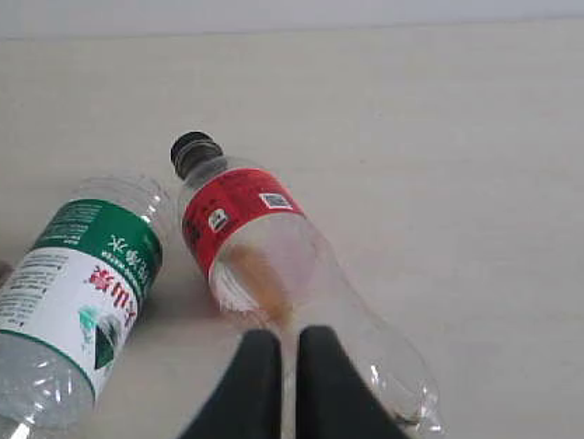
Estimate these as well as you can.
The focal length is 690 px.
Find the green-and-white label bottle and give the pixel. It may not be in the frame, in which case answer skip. (55,321)
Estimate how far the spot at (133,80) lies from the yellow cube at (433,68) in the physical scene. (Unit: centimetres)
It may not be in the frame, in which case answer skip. skip
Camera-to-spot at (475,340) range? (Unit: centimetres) 35.3 cm
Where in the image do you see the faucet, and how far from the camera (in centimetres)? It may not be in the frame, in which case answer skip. skip
